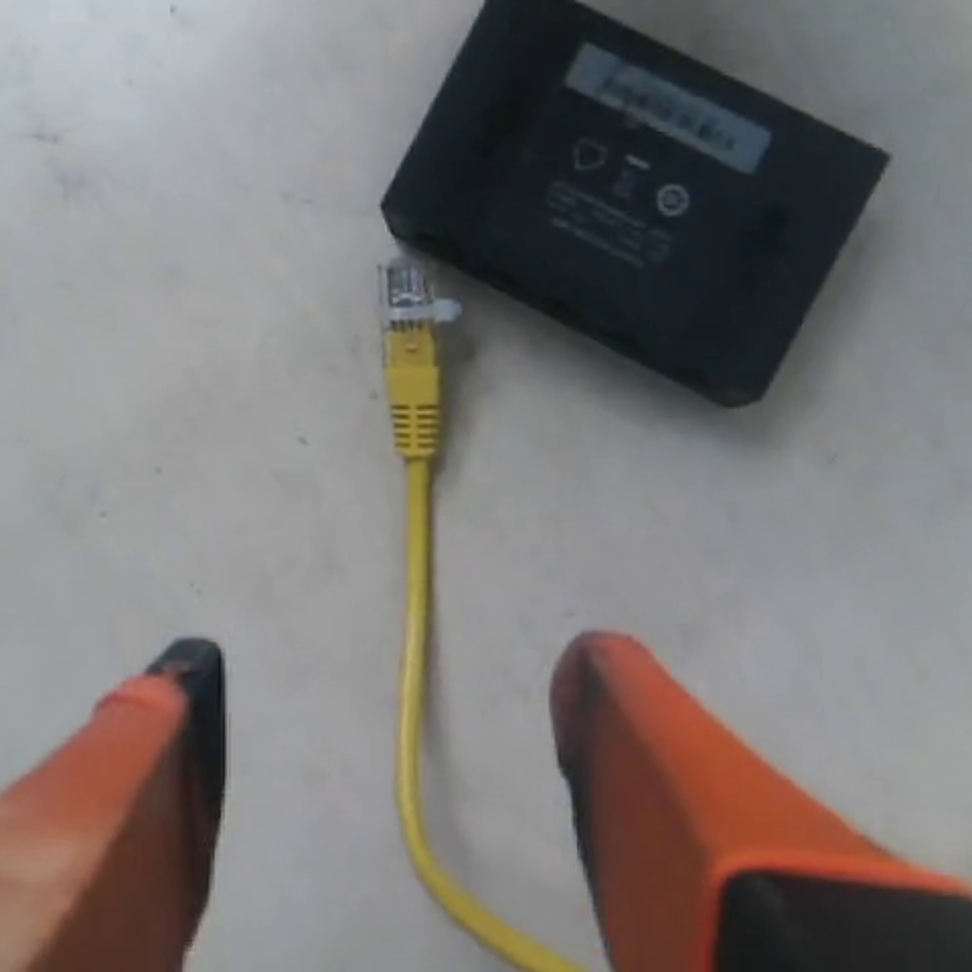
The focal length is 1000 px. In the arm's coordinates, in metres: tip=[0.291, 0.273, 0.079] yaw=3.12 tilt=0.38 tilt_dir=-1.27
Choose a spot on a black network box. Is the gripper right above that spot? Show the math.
Black network box: at (636, 193)
Spot straight below the gripper: (454, 595)
Error right in the picture ≈ 0.034 m
Error up in the picture ≈ 0.081 m
Picture right, in the arm's axes = (cos(yaw), sin(yaw)) = (cos(3.12), sin(3.12)) = (-1.000, 0.022)
Picture up, in the arm's axes = (-sin(yaw), cos(yaw)) = (-0.022, -1.000)
Move = error right · picture right + error up · picture up = 0.034 · (-1.000, 0.022) + 0.081 · (-0.022, -1.000) = (-0.036, -0.080) m
Goal = tip + move = (0.291, 0.273) + (-0.036, -0.080) = (0.255, 0.193) m
Distance to move = √((-0.036)² + (-0.080)²) = 0.088 m
Lined up (within 0.02 m)? 0.088 ≥ 0.02, so no
